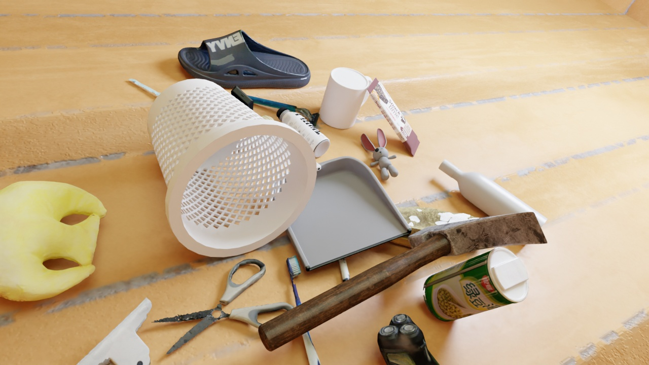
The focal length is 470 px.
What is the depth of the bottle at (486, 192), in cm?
81.0
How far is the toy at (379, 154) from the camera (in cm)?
83.7
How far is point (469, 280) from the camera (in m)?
0.560
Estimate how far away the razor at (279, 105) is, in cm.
87.6
